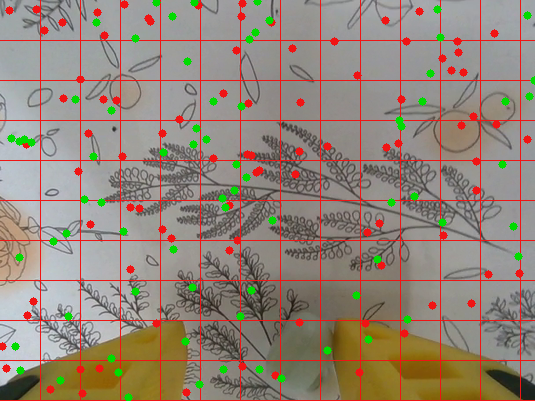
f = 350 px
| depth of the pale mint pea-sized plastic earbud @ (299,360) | 4 in |
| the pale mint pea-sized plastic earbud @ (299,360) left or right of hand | Right |
